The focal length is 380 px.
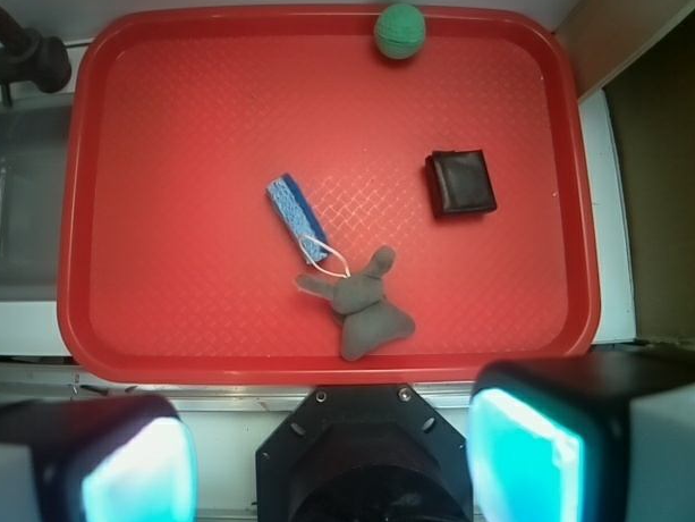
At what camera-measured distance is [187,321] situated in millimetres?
281

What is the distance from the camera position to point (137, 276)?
0.924 ft

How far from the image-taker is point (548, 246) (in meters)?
0.300

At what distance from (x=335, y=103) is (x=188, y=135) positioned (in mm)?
121

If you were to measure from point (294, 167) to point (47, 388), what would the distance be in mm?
265

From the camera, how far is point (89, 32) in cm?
30.1

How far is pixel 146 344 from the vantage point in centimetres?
27.8

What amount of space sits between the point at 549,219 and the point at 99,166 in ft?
1.206

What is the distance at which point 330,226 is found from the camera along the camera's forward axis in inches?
11.50

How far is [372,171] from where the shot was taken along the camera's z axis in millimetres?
298

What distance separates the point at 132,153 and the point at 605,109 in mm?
401

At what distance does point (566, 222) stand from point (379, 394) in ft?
0.661

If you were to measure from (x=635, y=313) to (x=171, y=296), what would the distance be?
0.376m

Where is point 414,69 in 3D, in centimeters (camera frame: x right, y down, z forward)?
(5.6, -15.8, 30.8)

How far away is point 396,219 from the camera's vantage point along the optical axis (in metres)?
0.295

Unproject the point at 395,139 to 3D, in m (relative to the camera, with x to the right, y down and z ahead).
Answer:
(0.038, -0.098, 0.302)

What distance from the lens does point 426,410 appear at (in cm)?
26.5

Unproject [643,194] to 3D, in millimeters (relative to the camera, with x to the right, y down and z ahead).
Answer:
(240, -54, 293)
